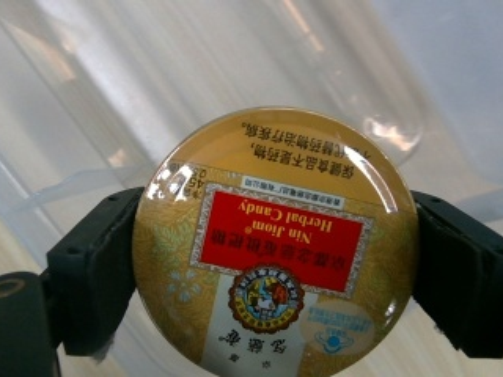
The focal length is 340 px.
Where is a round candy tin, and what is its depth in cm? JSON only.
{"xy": [274, 247], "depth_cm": 7.1}
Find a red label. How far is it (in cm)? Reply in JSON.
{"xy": [261, 231], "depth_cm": 7.0}
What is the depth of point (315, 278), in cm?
7.2
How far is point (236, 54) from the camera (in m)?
0.20
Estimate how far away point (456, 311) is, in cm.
6.8
